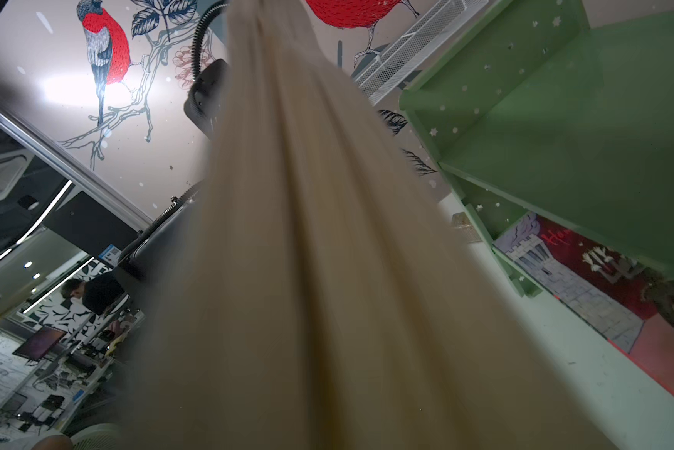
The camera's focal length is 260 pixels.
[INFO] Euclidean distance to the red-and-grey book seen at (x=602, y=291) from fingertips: 0.30 meters
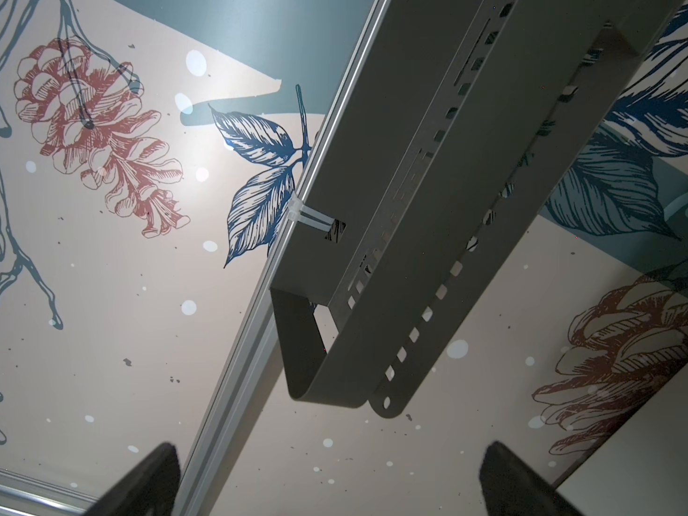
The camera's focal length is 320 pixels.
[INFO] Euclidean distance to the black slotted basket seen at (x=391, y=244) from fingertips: 0.07 meters
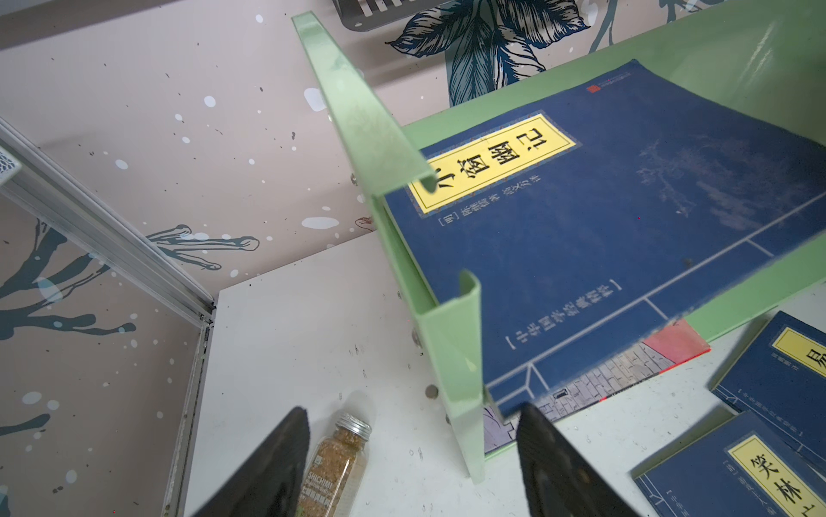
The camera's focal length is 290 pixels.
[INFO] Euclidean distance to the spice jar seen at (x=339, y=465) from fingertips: 0.27 meters
